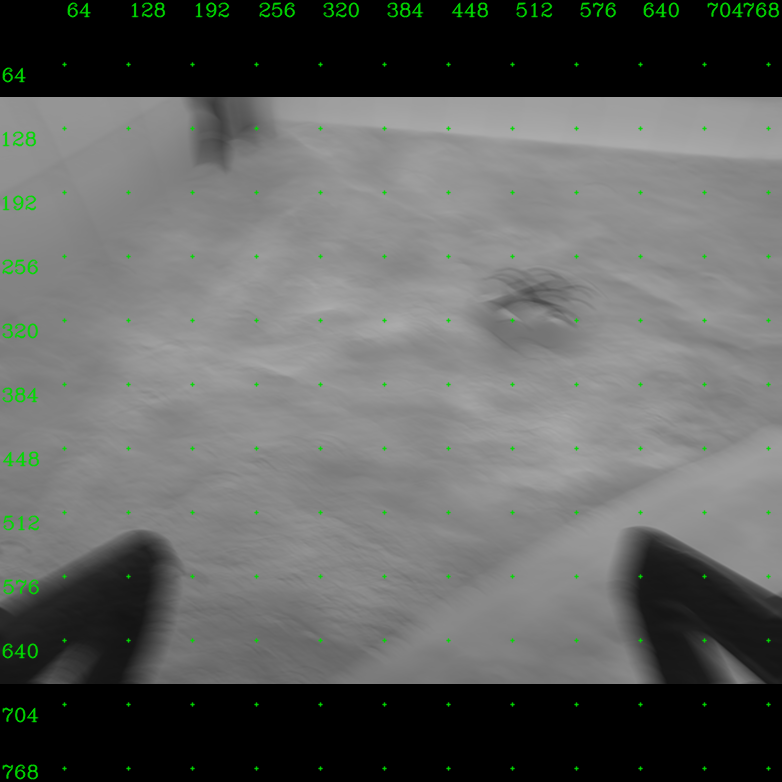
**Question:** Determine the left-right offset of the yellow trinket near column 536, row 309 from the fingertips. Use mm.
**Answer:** 66 millimetres right

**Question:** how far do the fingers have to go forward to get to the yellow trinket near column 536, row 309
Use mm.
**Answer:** 143 millimetres

